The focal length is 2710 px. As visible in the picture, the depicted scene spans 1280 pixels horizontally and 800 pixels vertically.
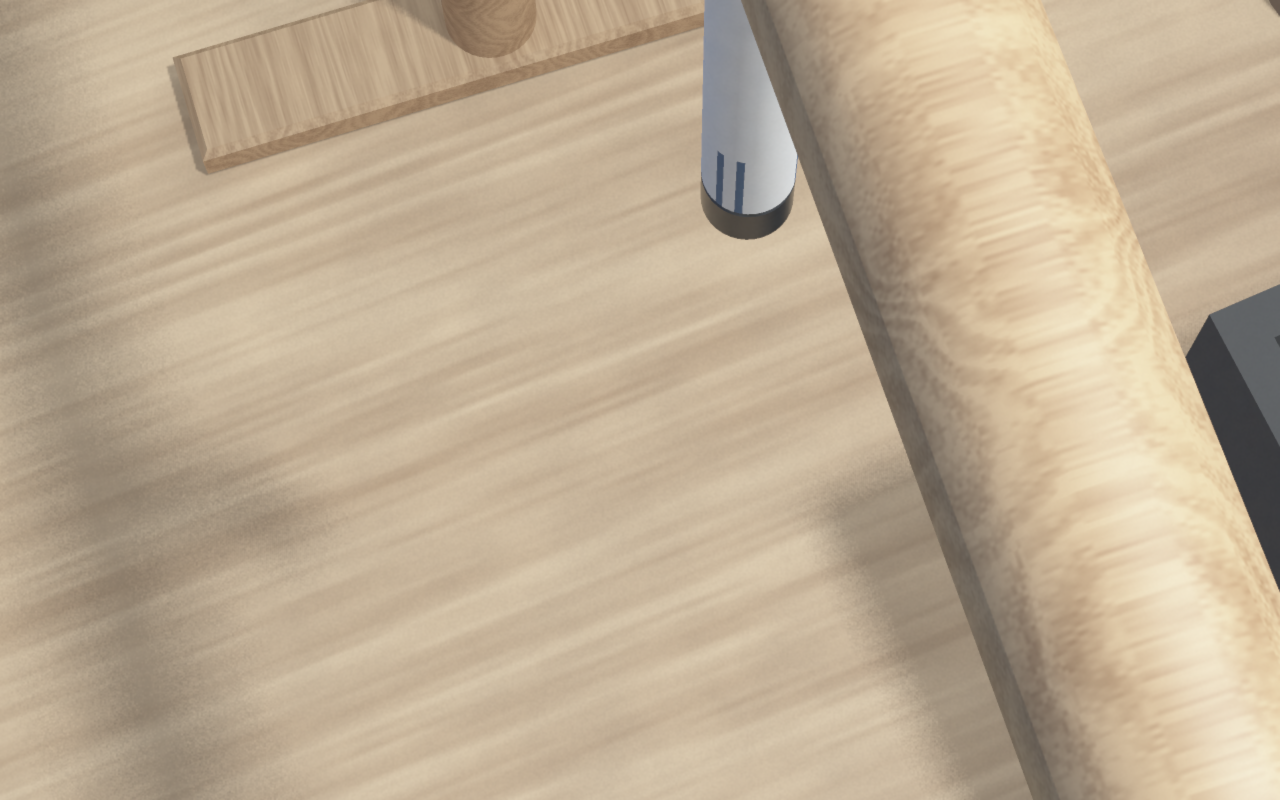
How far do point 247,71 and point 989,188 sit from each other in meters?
0.497

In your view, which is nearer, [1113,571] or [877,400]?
[1113,571]

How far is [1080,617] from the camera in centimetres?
20.0

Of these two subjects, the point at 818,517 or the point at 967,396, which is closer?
the point at 967,396

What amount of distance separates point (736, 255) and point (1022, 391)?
47.8 cm

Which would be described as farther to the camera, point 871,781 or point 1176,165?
point 1176,165

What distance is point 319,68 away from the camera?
68.5cm

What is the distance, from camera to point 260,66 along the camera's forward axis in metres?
0.685

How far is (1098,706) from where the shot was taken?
7.80 inches

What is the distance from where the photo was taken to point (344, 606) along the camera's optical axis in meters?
0.655

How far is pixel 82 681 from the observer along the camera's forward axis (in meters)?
0.650

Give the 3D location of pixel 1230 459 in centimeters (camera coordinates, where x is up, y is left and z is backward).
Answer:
(-1.0, -10.1, -46.2)

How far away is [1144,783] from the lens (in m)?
0.196

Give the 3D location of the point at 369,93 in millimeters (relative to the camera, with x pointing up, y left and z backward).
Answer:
(77, 68, -683)

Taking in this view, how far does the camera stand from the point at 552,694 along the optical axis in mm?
648

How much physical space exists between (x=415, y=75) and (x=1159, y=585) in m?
0.503

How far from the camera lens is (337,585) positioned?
0.657 metres

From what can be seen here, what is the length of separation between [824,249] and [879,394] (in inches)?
1.59

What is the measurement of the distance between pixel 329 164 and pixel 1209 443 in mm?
502

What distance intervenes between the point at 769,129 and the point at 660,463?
359 millimetres

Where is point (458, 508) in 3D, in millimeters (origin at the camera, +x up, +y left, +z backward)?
(-26, 44, -662)

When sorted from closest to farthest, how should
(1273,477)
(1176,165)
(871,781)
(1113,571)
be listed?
(1113,571)
(1273,477)
(871,781)
(1176,165)

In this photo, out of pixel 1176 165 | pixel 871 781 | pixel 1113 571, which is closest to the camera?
pixel 1113 571
